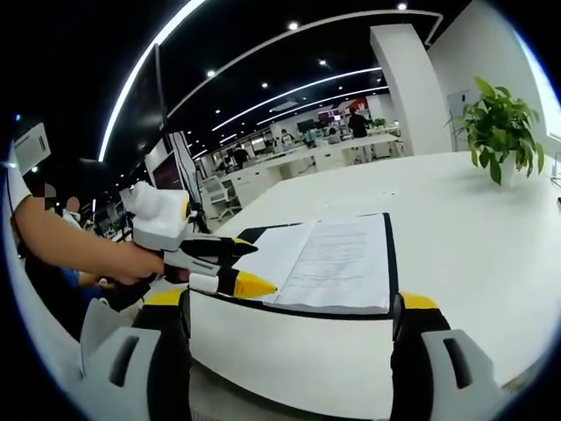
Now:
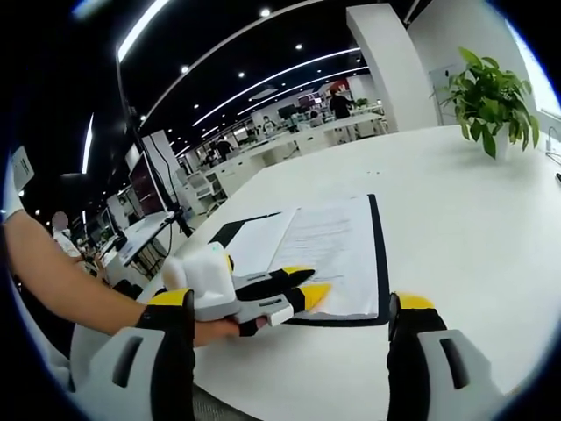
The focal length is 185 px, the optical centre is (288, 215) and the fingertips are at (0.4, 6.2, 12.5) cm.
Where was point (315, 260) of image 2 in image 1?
[334, 264]
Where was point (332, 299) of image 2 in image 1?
[351, 295]
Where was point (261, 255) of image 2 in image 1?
[285, 258]
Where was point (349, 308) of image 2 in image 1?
[366, 302]
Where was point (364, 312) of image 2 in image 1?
[380, 306]
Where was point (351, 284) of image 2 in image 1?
[366, 284]
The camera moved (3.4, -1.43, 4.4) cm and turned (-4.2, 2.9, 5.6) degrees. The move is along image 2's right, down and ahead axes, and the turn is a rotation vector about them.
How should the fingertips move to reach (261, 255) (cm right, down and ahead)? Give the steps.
Match in image 1: (285, 258)
Lens distortion: small
Corrected for the turn = (285, 258) rotated by (4.2, -2.9, -5.6) degrees = (279, 245)
Shift in x = 279 - 261 = 18 px
Pixels from centre = 279 - 288 = -9 px
Depth = (focal length · move right - pixels from centre · move ahead) / shift = (185 · 3.4 - (-9) · 4.4) / 18 = (629 - (-39.6)) / 18 = 668.6 / 18 = 37.1 cm
Right of the camera ≈ -5.4 cm
Down from the camera ≈ 8.3 cm
Offset = (right, down, depth) - fingertips = (-5.4, 8.3, 37.1) - (0.4, 6.2, 12.5) = (-5.8, 2.1, 24.6) cm
Would the fingertips close on that exact spot? no
